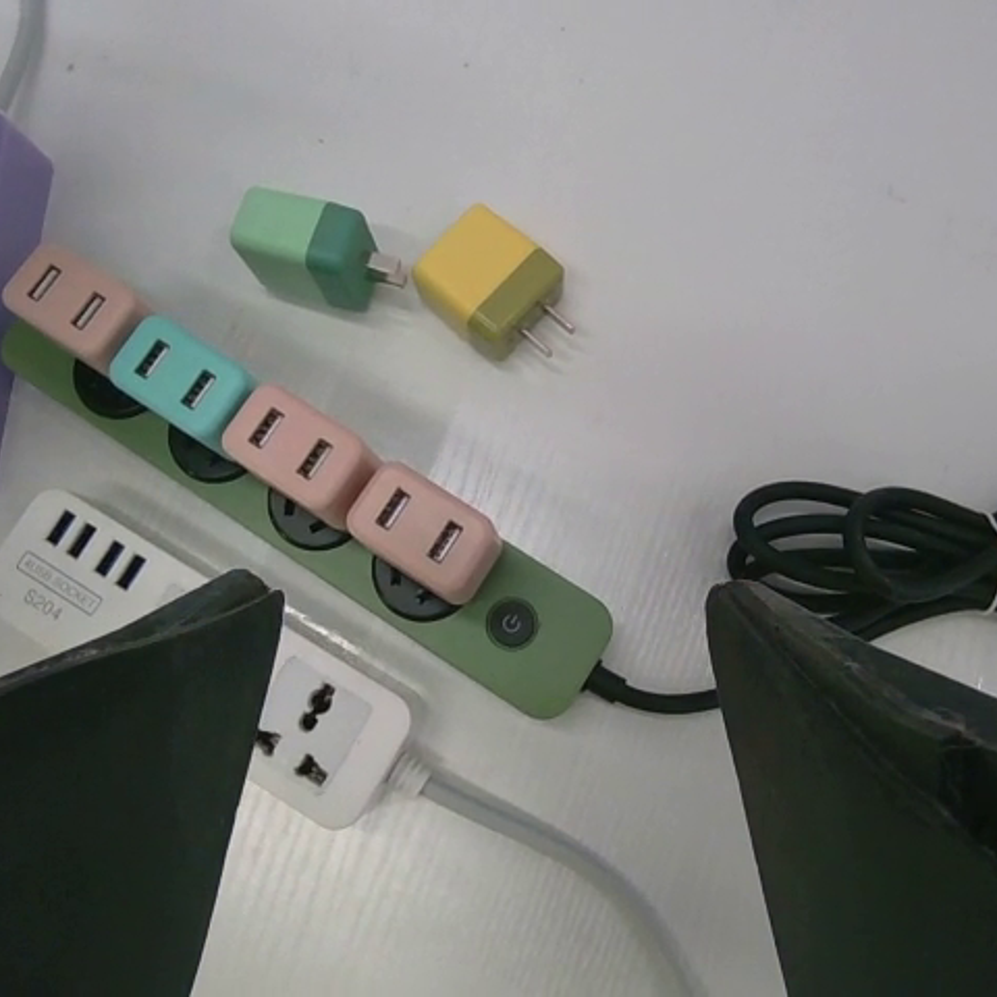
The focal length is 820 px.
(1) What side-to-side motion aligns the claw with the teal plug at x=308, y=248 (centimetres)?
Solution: Roughly 6.8 centimetres left.
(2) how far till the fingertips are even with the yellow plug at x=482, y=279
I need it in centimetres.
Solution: The yellow plug at x=482, y=279 is 17.3 centimetres ahead.
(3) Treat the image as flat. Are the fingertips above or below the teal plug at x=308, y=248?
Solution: In the image, the fingertips are below the teal plug at x=308, y=248.
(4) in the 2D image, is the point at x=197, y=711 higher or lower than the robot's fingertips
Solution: The point at x=197, y=711 is lower in the 2D image.
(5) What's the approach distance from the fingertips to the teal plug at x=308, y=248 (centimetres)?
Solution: Around 17.1 centimetres to go.
